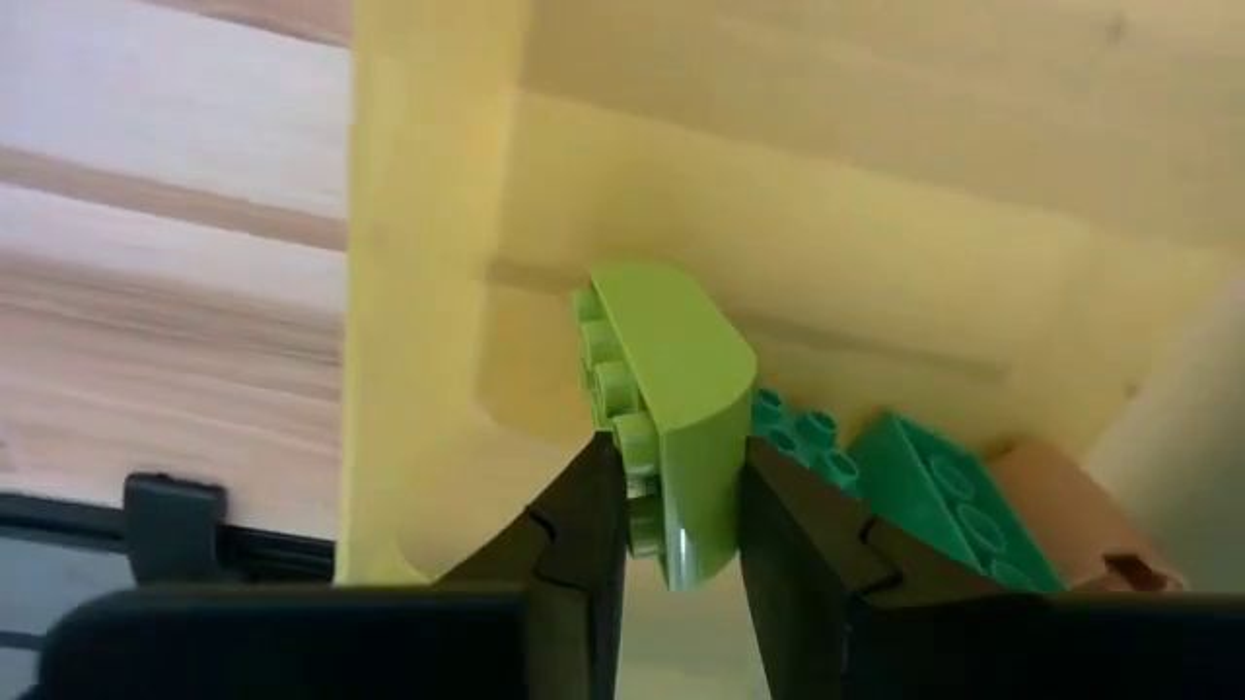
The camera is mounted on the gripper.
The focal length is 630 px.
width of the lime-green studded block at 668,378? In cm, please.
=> Maybe 1.9 centimeters.
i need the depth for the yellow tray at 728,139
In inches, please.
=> The yellow tray at 728,139 sits about 5.2 inches away.
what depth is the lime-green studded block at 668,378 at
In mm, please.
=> The depth is 92 millimeters.
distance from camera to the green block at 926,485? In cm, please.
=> Around 13.8 centimeters.
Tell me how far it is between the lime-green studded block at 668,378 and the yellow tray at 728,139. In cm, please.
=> About 6.4 centimeters, straight-line.
